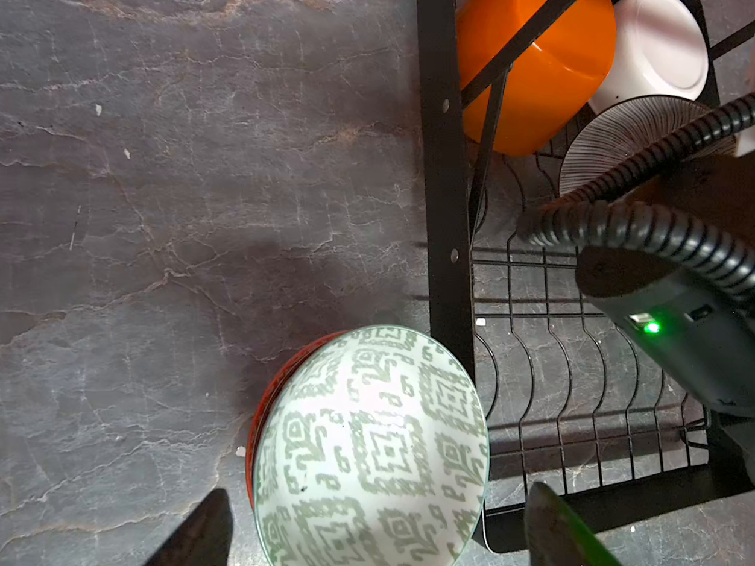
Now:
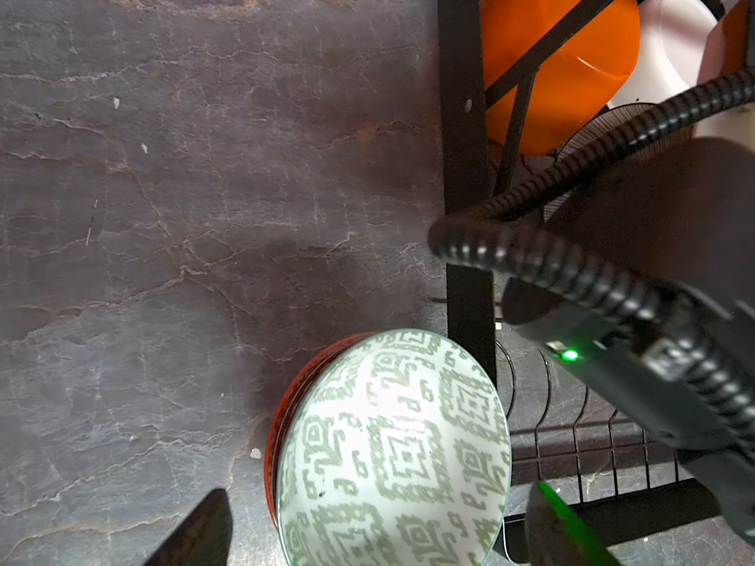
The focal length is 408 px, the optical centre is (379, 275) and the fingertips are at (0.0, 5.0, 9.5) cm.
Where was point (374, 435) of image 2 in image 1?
[356, 430]
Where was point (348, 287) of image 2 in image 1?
[332, 286]
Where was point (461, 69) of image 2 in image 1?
[439, 70]
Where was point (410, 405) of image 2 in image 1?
[391, 401]
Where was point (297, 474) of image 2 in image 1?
[278, 470]
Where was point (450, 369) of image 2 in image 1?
[428, 364]
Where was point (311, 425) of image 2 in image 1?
[292, 421]
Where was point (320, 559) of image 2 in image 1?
[300, 551]
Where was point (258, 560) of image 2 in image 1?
[244, 556]
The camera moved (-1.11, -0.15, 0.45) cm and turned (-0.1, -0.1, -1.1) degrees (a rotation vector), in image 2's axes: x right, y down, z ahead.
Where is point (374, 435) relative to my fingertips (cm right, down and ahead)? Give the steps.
Match in image 1: (356, 430)
Lens distortion: small
With the camera's turn undone = (356, 430) rotated by (0.1, 0.1, 1.1) degrees = (354, 429)
Parallax in x = 354 − 374 = -20 px
Pixels from centre = 354 − 379 = -25 px
Depth = (focal length × move right − pixels from centre × move ahead) ÷ parallax = (408 × (-1.11) − (-25) × 0.45) ÷ (-20) = (-452.88 − (-11.25)) ÷ (-20) = -441.63 ÷ (-20) = 22.1 cm
Right of the camera ≈ -0.3 cm
Down from the camera ≈ 8.1 cm
Offset = (right, down, depth) − fingertips = (-0.3, 8.1, 22.1) − (0.0, 5.0, 9.5) = (-0.3, 3.1, 12.6) cm
Between the fingers? no
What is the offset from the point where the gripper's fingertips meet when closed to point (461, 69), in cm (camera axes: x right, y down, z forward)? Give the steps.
Match in image 1: (439, 70)
Lens distortion: small
With the camera's turn undone = (439, 70) rotated by (0.1, 0.1, 1.1) degrees = (444, 70)
Parallax in x = 444 − 461 = -17 px
Pixels from centre = 444 − 379 = 65 px
Depth = (focal length × move right − pixels from centre × move ahead) ÷ parallax = (408 × (-1.11) − 65 × 0.45) ÷ (-17) = (-452.88 − 29.25) ÷ (-17) = -482.13 ÷ (-17) = 28.4 cm
Right of the camera ≈ 5.8 cm
Down from the camera ≈ -13.5 cm
Offset = (right, down, depth) − fingertips = (5.8, -13.5, 28.4) − (0.0, 5.0, 9.5) = (5.8, -18.5, 18.9) cm
Between the fingers? no
